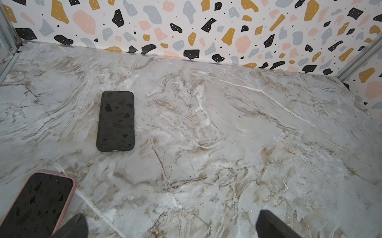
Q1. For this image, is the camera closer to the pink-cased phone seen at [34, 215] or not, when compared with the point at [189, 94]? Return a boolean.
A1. true

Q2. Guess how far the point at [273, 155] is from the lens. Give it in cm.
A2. 44.3 centimeters

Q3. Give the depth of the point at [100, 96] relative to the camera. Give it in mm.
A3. 398 millimeters

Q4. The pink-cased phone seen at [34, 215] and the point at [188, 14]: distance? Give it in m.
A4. 0.553 meters

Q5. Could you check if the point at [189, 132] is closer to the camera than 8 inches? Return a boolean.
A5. false

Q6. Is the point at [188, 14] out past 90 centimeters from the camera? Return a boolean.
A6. false

